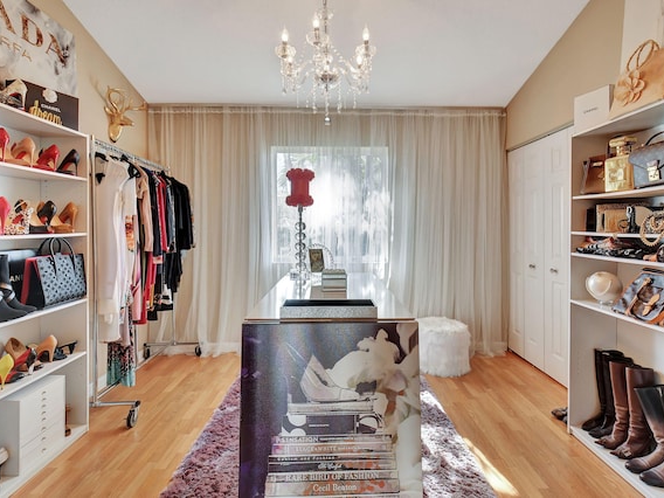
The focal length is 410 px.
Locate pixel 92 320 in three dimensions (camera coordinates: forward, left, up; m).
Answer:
(2.87, 1.64, -0.49)

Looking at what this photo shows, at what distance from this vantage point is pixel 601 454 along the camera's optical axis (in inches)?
85.3

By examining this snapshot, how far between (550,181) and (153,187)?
3.16 meters

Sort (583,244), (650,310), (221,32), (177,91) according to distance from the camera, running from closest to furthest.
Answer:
(650,310) < (583,244) < (221,32) < (177,91)

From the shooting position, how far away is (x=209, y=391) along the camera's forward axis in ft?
10.5

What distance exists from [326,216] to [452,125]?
1.57m

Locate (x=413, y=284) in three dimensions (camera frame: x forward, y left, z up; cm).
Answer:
(413, -82, -36)

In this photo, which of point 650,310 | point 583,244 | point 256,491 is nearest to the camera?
point 256,491

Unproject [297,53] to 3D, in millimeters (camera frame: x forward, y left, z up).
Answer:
(3216, 267, 1529)

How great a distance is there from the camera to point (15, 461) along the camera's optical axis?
2.06 m

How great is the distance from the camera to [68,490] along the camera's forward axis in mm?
2003

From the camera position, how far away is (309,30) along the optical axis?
9.94ft

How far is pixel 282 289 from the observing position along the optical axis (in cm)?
231

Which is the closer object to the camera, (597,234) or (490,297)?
(597,234)

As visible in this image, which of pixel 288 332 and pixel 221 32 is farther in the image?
pixel 221 32

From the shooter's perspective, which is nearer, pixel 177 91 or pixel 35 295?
pixel 35 295

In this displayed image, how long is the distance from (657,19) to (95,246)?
141 inches

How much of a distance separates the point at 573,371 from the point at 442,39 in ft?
8.32

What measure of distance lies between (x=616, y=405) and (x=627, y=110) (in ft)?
5.26

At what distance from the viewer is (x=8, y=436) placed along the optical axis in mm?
2067

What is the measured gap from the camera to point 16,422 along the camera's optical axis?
2067 mm

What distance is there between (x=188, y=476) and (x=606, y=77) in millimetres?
3488

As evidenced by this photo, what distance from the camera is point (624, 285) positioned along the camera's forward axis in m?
2.45
